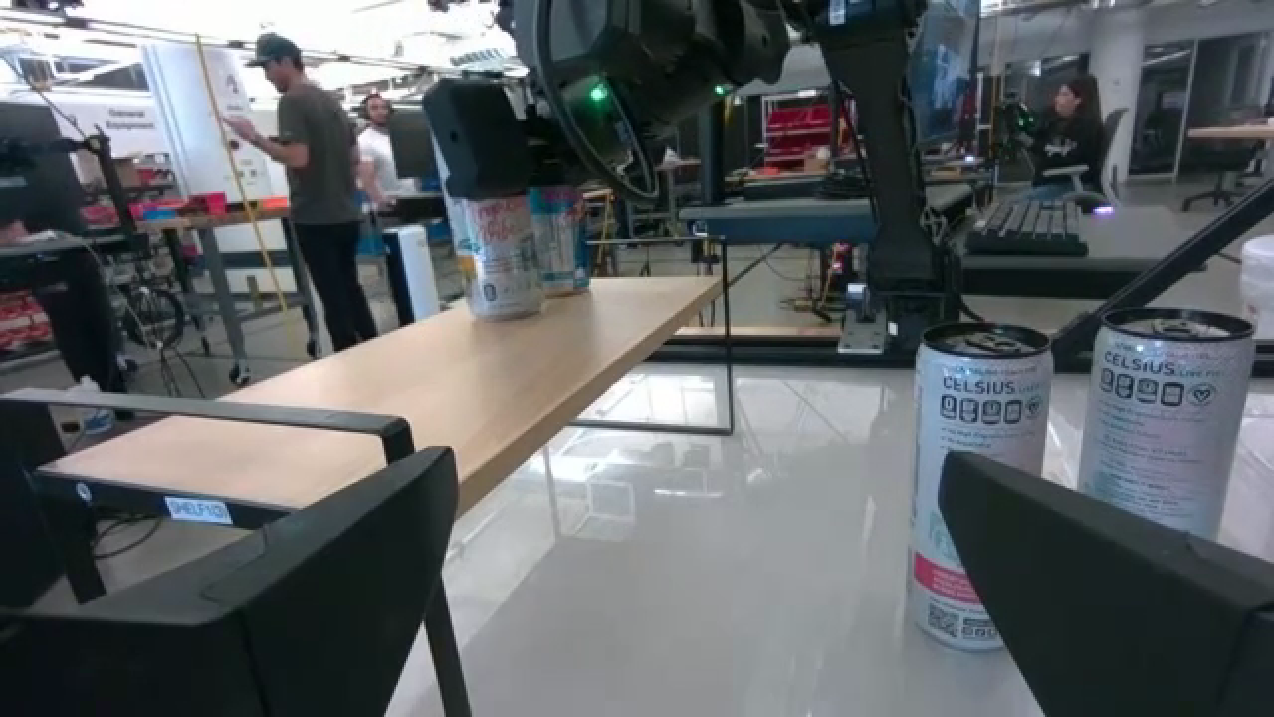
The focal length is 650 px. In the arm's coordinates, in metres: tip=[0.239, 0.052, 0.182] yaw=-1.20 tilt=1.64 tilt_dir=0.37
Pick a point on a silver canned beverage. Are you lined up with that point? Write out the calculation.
Silver canned beverage: pixel (1175, 355)
Where the gripper would land if lowered straight down: below the picture
Offset right in the picture ≈ 0.220 m
Offset up in the picture ≈ 0.171 m
Picture right, in the arm's axes = (cos(yaw), sin(yaw)) = (cos(-1.20), sin(-1.20)) = (0.362, -0.932)
Picture up, in the arm's axes = (-sin(yaw), cos(yaw)) = (0.932, 0.362)
Move = offset right · picture right + offset up · picture up = 0.220 · (0.362, -0.932) + 0.171 · (0.932, 0.362) = (0.239, -0.143) m
Target = tip + move = (0.239, 0.052) + (0.239, -0.143) = (0.478, -0.091) m
Distance to move = √(0.239² + (-0.143)²) = 0.279 m
Lined up (within 0.02 m)? 0.279 ≥ 0.02, so no
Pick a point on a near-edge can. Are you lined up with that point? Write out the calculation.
Near-edge can: pixel (498, 261)
Where the gripper would land if lowered straight down: below the picture
Offset right in the picture ≈ -0.111 m
Offset up in the picture ≈ 0.347 m
Picture right, in the arm's axes = (cos(yaw), sin(yaw)) = (cos(-1.20), sin(-1.20)) = (0.362, -0.932)
Picture up, in the arm's axes = (-sin(yaw), cos(yaw)) = (0.932, 0.362)
Move = offset right · picture right + offset up · picture up = -0.111 · (0.362, -0.932) + 0.347 · (0.932, 0.362) = (0.283, 0.229) m
Target = tip + move = (0.239, 0.052) + (0.283, 0.229) = (0.522, 0.281) m
Distance to move = √(0.283² + 0.229²) = 0.364 m
Lined up (within 0.02 m)? 0.364 ≥ 0.02, so no
